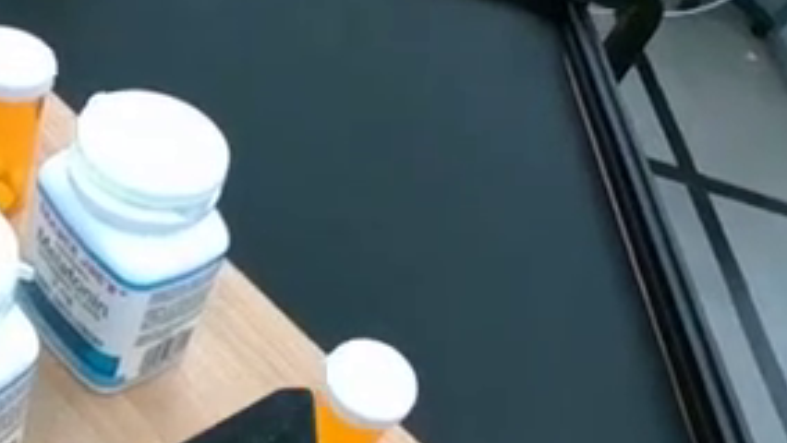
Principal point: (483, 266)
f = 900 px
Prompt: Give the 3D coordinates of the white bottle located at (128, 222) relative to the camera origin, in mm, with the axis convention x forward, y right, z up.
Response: (233, -94, 11)

